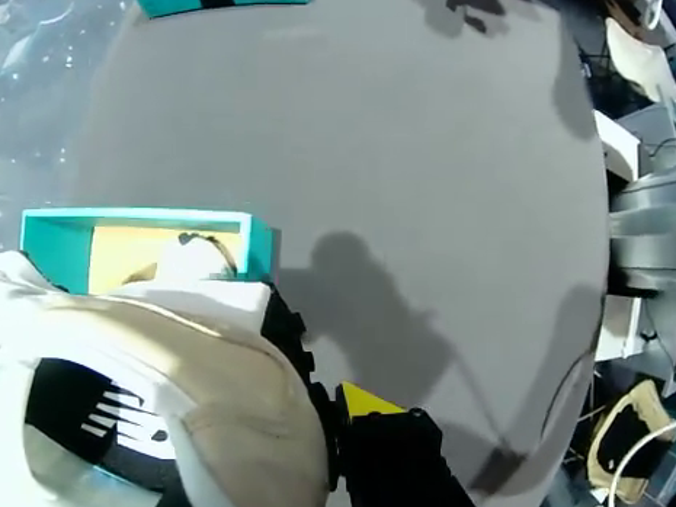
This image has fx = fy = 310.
the teal box near (x=133, y=218) distance from lens: 24 cm.
the surface at (x=311, y=57) distance from lens: 39 cm.
the surface at (x=109, y=240) distance from lens: 35 cm.
